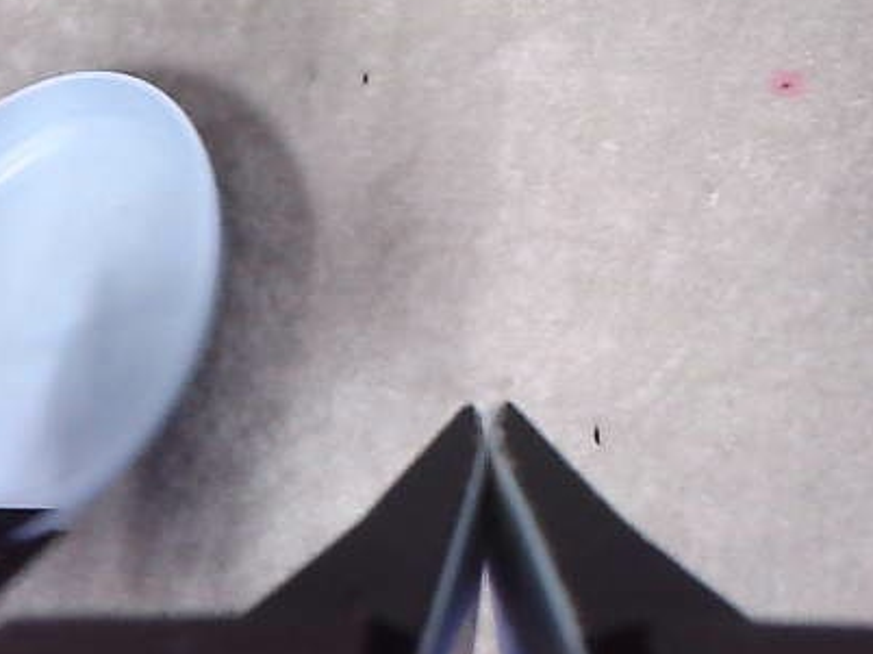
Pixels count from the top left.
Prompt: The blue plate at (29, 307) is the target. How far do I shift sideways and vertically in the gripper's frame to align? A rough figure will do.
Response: Left by 20 cm / down by 11 cm

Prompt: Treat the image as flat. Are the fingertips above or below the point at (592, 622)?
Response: Above

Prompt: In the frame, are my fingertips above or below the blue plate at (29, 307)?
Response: Below

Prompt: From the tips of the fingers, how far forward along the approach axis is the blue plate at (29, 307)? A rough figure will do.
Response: 27 cm

